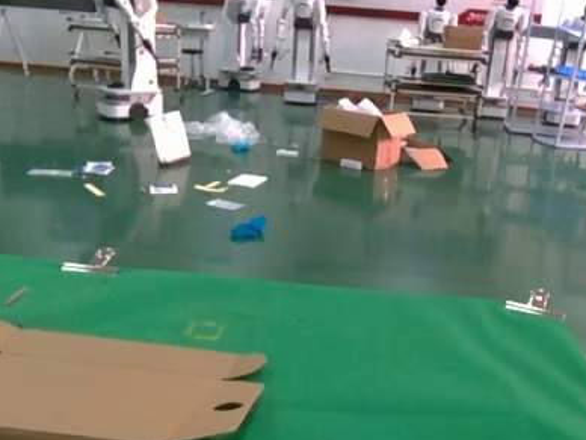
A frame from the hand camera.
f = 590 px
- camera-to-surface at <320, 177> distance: 4.11 meters
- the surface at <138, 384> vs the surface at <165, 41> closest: the surface at <138, 384>
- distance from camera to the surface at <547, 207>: 3.69 meters
